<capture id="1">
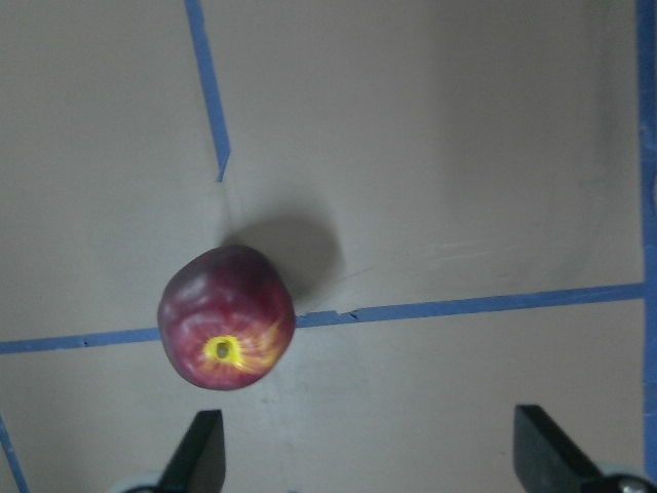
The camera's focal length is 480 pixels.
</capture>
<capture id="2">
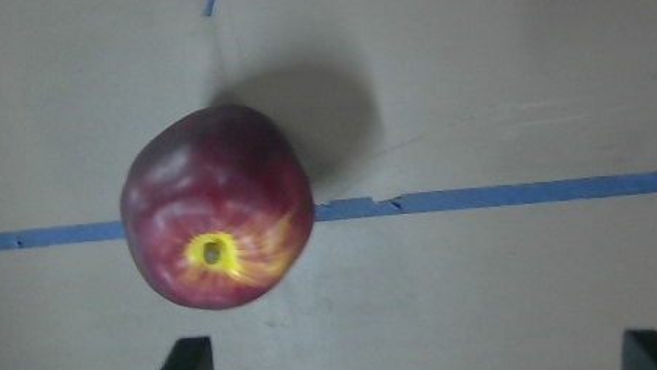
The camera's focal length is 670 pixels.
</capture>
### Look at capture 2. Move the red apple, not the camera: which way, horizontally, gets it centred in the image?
right

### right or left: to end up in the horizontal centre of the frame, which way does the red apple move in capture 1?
right

